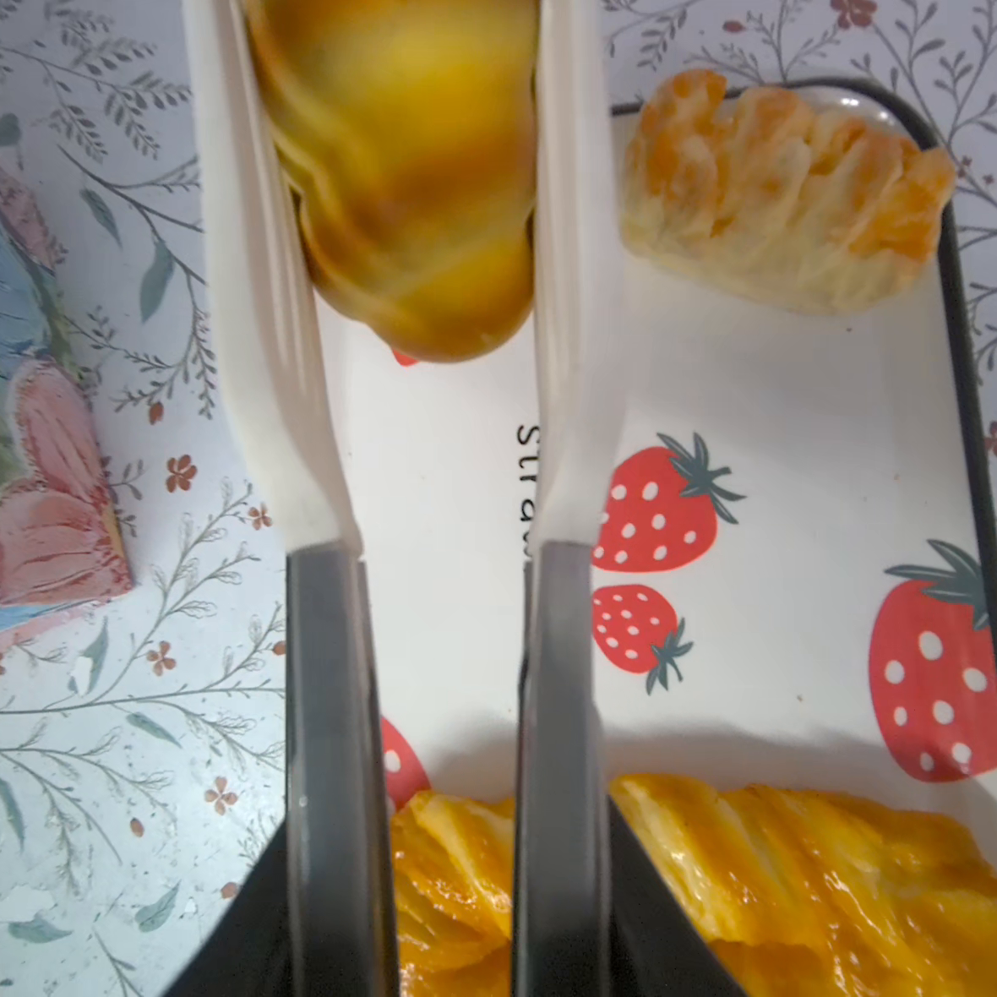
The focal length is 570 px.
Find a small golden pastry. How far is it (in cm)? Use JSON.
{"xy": [785, 203], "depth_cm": 19.4}
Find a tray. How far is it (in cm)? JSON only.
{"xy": [836, 411], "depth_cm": 22.5}
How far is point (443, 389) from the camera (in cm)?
24.9
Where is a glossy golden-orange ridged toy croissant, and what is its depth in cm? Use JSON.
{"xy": [396, 69], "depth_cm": 7.9}
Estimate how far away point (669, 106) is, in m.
0.20
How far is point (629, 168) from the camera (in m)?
0.21
